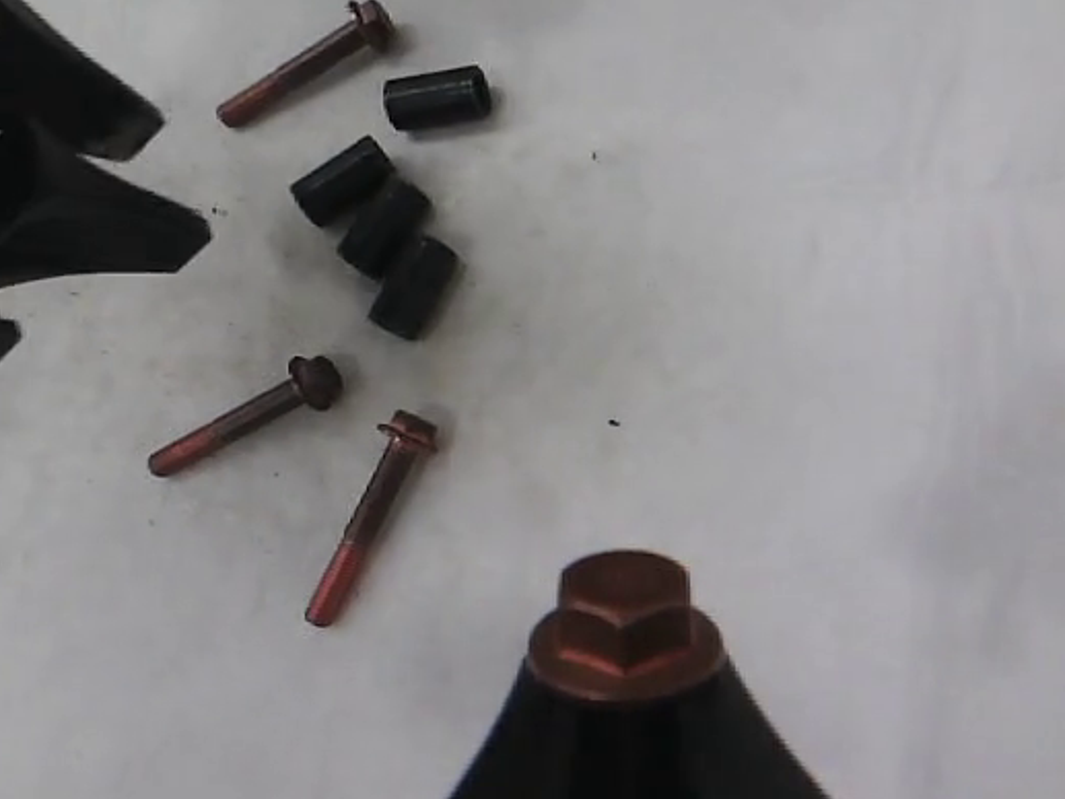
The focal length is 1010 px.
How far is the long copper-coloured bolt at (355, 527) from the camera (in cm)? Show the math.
Real span ≈ 7.1 cm
Opposite edges: (304, 617), (419, 417)
Span in pixels = √((419 − 304)² + (617 − 417)²) = 231 px
Depth = focal length × real span ÷ span in pixels = 1010 × 7.1 ÷ 231 = 31.0 cm
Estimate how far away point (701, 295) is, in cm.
31.7
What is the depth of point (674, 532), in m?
0.305
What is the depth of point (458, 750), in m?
0.308
